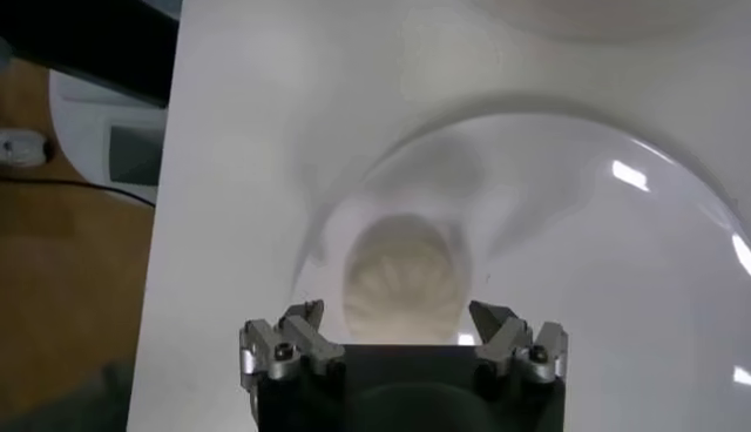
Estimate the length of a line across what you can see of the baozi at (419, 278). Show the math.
Actual size ≈ 8.4 cm
Edges: (345, 278), (465, 278)
Size in pixels = 465 - 345 = 120 px
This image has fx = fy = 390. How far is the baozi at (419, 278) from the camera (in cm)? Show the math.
Distance = focal length * actual size / size in pixels = 390 * 8.4 / 120 = 27.3 cm
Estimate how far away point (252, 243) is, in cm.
28.8
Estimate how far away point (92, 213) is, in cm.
114.8
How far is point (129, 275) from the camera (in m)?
1.131
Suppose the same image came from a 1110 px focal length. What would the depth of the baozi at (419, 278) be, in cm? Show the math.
Distance = focal length * actual size / size in pixels = 1110 * 8.4 / 120 = 77.7 cm
